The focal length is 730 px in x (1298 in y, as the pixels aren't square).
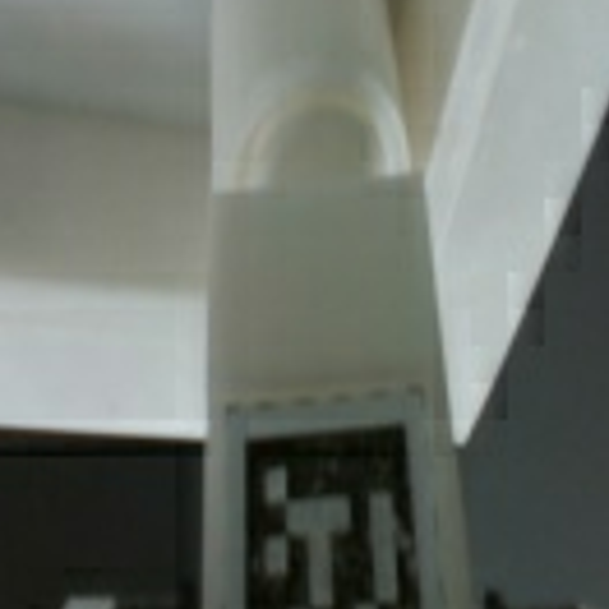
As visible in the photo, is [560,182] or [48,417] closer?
[560,182]

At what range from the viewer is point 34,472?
208mm

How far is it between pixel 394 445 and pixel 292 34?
0.05 metres

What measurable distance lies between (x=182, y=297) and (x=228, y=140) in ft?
0.08

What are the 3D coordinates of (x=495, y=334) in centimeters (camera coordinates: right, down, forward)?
(3.8, 0.3, 14.5)

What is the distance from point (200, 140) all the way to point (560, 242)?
90 millimetres

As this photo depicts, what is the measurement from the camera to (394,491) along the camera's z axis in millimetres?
77

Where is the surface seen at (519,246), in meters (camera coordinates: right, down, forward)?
(0.039, -0.006, 0.133)

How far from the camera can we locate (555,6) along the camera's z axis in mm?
109

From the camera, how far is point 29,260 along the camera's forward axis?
0.424 feet

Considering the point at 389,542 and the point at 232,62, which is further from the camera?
the point at 232,62

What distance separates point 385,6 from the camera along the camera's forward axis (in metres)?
0.13

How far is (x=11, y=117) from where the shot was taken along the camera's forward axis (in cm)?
14.1

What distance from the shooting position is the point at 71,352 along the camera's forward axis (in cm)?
13.8

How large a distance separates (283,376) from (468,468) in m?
0.15

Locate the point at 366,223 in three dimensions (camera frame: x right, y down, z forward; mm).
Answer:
(7, -5, 86)

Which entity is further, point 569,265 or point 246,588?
point 569,265

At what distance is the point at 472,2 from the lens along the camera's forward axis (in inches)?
4.19

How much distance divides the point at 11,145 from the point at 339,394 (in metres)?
0.09

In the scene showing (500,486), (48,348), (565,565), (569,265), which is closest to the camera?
(48,348)

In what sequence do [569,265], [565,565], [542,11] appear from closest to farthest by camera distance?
[542,11], [569,265], [565,565]

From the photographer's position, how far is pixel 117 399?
14.6 cm

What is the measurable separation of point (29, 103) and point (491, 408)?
0.13m
